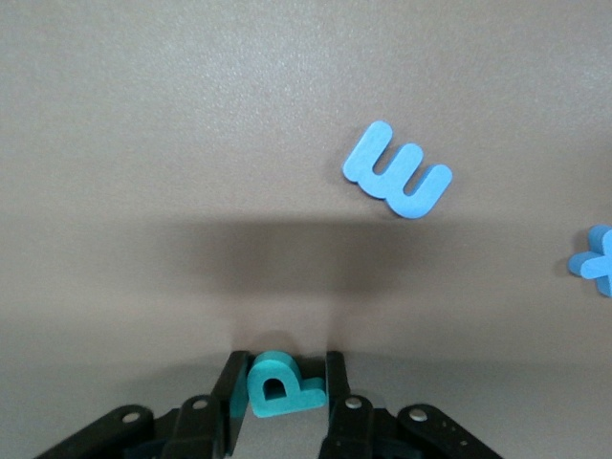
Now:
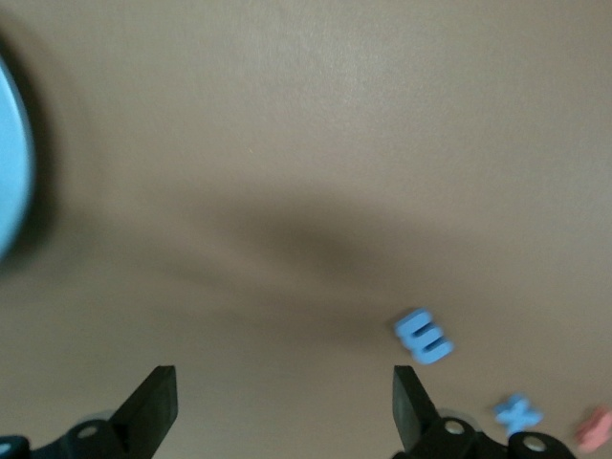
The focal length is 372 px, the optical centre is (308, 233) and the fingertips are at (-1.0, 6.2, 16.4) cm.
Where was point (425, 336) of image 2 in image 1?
[395, 167]
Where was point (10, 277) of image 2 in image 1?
out of view
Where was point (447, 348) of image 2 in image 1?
[441, 178]
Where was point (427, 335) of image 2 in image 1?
[398, 163]
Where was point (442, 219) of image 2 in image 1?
out of view
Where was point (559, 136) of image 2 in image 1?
out of view
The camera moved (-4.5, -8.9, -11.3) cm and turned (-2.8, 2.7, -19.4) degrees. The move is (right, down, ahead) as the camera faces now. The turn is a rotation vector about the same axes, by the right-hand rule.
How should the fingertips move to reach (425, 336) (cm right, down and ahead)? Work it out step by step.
Same point in image 1: (395, 167)
Lens distortion: small
Corrected for the turn = (395, 167) rotated by (2.8, -2.7, 19.4) degrees = (398, 179)
Disparity in y = 179 - 336 = -157 px
Pixels from centre = 179 - 233 = -54 px
Depth = (focal length · move down - pixels from centre · move ahead) / disparity = (372 · (-8.9) - (-54) · (-11.3)) / (-157) = (-3310.8 - 610.2) / (-157) = -3921 / (-157) = 25.0 cm
Right of the camera = (x - centre x) · depth / focal length = (425 - 308) · 25.0 / 372 = 7.9 cm
Down from the camera = (y - centre y) · depth / focal length = (336 - 233) · 25.0 / 372 = 6.9 cm
From the fingertips = (right, down, depth) - fingertips = (7.9, 6.9, 25.0) - (-1.0, 6.2, 16.4) = (8.9, 0.7, 8.6) cm
If I closed now, would that point be between the fingertips? no
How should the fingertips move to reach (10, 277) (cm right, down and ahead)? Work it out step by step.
Same point in image 1: out of view, so can't triangulate
Estimated depth ≈ 24.8 cm
Right of the camera ≈ -20.1 cm
Down from the camera ≈ 3.0 cm
From the fingertips = (right, down, depth) - fingertips = (-20.1, 3.0, 24.8) - (-1.0, 6.2, 16.4) = (-19.1, -3.2, 8.4) cm
If I closed now, would that point be between the fingertips? no
